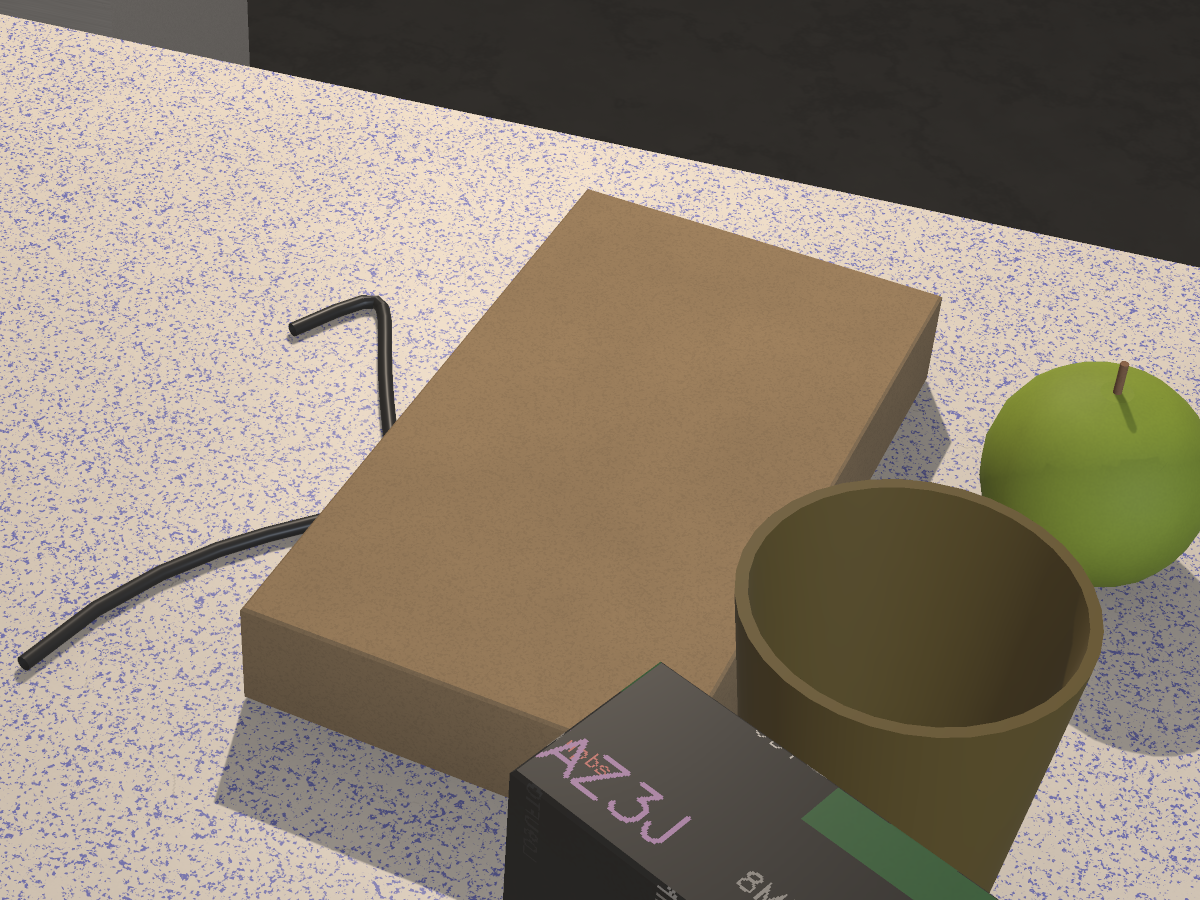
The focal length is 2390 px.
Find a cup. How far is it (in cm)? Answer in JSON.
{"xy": [917, 650], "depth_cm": 58.5}
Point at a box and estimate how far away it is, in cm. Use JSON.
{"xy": [582, 489], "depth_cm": 66.0}
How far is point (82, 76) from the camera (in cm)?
86.6
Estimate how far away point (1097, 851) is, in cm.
61.6
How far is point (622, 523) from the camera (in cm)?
65.1
